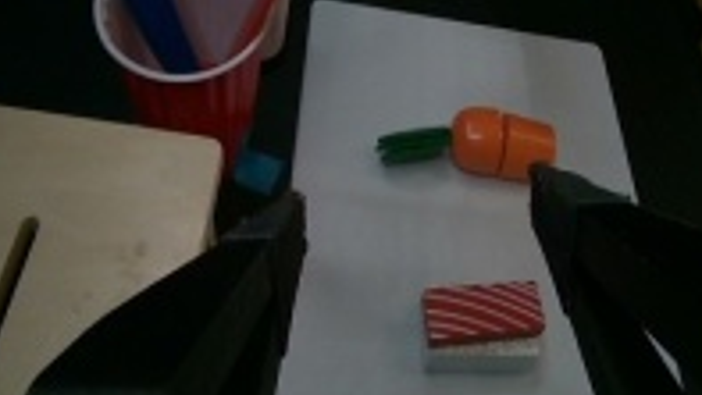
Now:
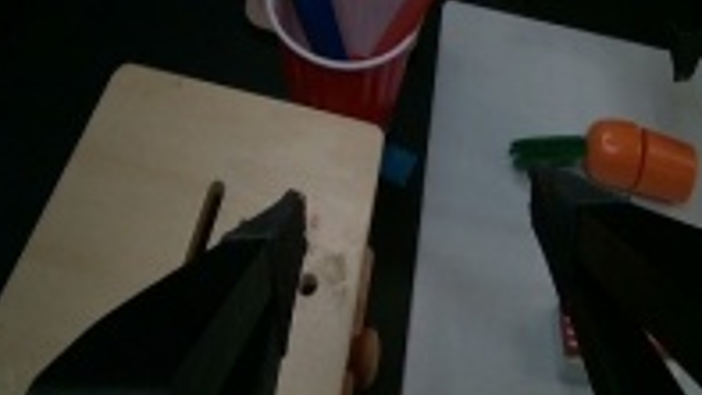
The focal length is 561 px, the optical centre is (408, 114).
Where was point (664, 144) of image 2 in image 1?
[525, 127]
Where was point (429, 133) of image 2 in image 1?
[295, 137]
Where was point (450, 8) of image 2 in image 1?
[318, 7]
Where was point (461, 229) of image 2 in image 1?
[328, 232]
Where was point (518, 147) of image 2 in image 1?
[384, 143]
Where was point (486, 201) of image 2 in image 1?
[354, 200]
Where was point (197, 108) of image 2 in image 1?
[11, 139]
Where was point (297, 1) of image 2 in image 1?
[135, 13]
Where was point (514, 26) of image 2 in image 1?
[384, 21]
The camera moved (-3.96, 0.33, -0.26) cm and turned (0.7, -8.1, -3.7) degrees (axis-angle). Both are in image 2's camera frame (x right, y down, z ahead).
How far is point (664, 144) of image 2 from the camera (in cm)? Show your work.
In image 1: (525, 127)
Lens distortion: small, but non-square pixels can throw off triangulation
Estimated depth ≈ 37.6 cm
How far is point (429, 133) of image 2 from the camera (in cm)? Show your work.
In image 1: (295, 137)
Lens distortion: small
With the camera's turn undone = (295, 137) rotated by (-0.7, 8.1, 3.7) degrees = (374, 139)
Disparity in x = 374 − 429 = -55 px
Pixels from centre = 374 − 408 = -34 px
Depth = (focal length × move right − pixels from centre × move ahead) / disparity = (561 × (-3.96) − (-34) × (-0.26)) / (-55) = (-2221.56 − 8.84) / (-55) = -2230.4 / (-55) = 40.6 cm
